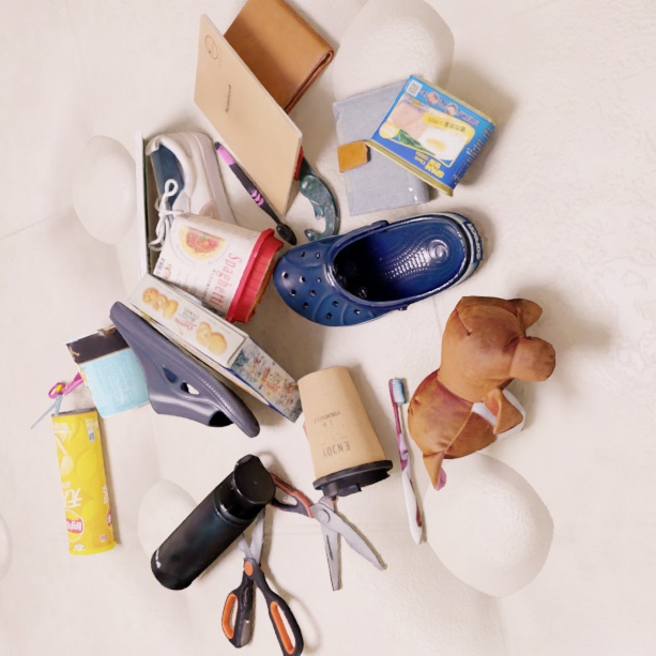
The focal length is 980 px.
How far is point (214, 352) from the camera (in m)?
1.139
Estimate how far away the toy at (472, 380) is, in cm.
97.6
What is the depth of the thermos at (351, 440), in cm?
111.1
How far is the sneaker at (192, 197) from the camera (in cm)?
123.2
